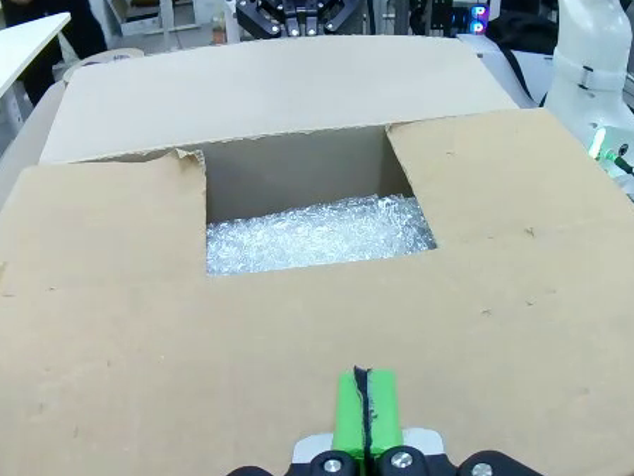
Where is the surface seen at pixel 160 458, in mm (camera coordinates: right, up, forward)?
(-51, -71, 150)

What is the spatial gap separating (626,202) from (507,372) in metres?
0.145

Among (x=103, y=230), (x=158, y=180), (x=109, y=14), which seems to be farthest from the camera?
(x=109, y=14)

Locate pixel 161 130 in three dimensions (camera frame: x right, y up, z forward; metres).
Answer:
(-0.102, 0.071, 0.321)

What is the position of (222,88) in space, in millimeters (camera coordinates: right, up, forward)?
(-68, 108, 354)

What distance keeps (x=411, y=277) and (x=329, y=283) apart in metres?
0.034

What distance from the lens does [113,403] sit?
0.165 meters

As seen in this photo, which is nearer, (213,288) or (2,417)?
(2,417)

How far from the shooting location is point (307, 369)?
0.176 m

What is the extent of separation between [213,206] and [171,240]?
101 mm

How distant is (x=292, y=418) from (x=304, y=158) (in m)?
0.205

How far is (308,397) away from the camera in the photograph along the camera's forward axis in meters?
0.167

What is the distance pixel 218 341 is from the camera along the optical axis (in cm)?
18.7

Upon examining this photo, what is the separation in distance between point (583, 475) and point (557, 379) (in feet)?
0.128

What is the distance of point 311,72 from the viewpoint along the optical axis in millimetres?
368

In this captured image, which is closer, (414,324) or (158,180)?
(414,324)

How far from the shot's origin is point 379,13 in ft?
6.751

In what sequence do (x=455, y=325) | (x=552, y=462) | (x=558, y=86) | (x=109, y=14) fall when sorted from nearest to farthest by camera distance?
1. (x=552, y=462)
2. (x=455, y=325)
3. (x=558, y=86)
4. (x=109, y=14)

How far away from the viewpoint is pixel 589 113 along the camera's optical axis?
63.6cm

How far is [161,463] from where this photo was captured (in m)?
0.148

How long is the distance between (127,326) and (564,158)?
25.6 cm

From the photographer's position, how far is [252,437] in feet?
0.512

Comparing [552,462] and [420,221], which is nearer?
[552,462]
